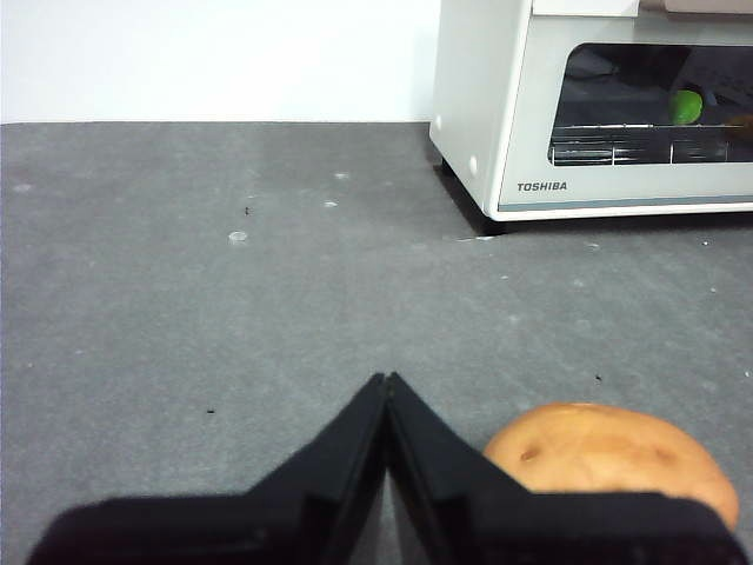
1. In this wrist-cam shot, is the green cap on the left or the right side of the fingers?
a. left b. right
b
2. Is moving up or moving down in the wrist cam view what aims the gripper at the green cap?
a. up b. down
a
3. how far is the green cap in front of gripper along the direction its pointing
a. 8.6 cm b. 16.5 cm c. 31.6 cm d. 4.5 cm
c
